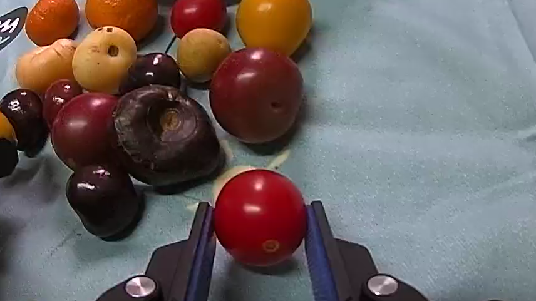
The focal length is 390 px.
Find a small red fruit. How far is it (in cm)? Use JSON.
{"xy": [260, 226], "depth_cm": 10.8}
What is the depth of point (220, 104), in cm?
15.4
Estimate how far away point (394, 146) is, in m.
0.15
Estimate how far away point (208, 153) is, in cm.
15.5
